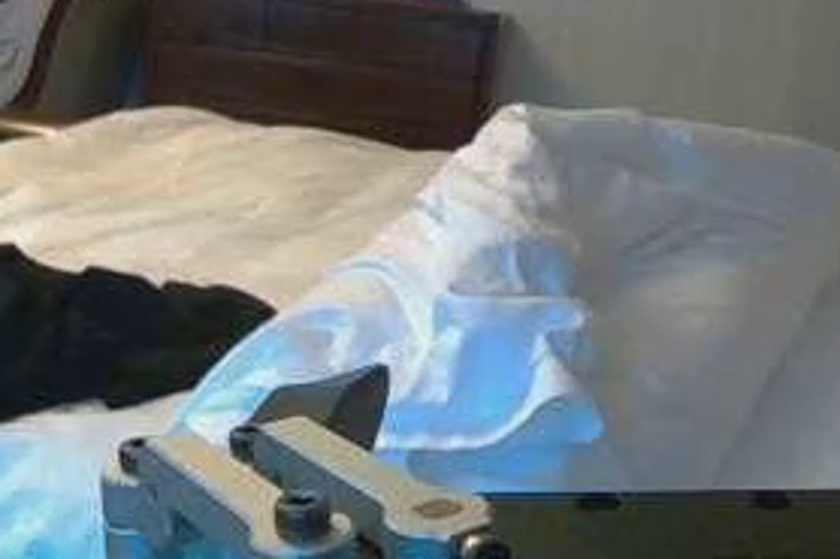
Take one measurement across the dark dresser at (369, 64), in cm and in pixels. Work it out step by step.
Actual span ≈ 114.4 cm
Edge pixels: (146, 43), (492, 77)
Span in the image = √((492 − 146)² + (77 − 43)²) = 348 px
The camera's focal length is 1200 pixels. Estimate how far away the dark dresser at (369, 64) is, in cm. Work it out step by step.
Distance from the camera = focal length × actual span ÷ span in the image = 1200 × 114.4 ÷ 348 = 394.5 cm
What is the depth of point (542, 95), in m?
4.396
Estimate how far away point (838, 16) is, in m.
4.395
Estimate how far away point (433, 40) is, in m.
3.927
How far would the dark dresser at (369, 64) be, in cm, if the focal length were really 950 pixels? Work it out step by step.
Distance from the camera = focal length × actual span ÷ span in the image = 950 × 114.4 ÷ 348 = 312.3 cm
